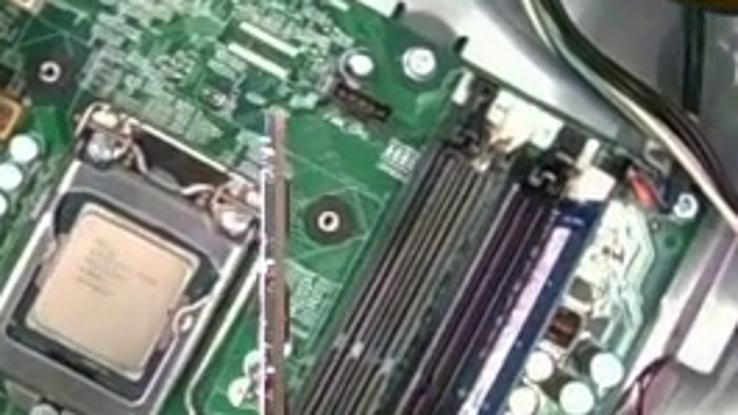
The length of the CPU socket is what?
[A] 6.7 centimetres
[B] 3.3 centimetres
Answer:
A
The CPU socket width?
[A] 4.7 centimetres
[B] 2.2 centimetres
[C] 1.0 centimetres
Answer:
A
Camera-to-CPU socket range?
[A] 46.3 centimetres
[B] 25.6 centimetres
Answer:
B
